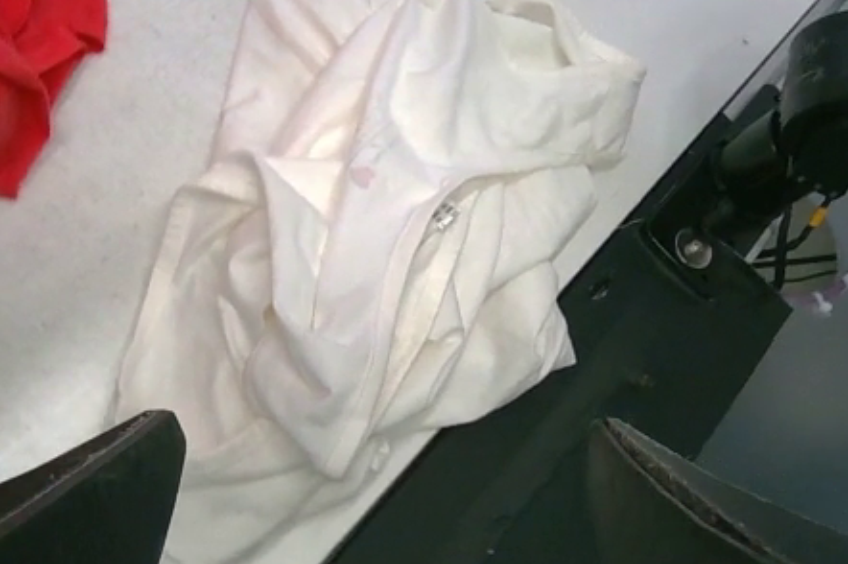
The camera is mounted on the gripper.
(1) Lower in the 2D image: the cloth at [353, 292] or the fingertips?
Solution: the fingertips
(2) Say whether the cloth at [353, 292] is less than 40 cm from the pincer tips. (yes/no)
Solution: yes
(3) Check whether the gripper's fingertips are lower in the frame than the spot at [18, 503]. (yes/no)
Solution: no
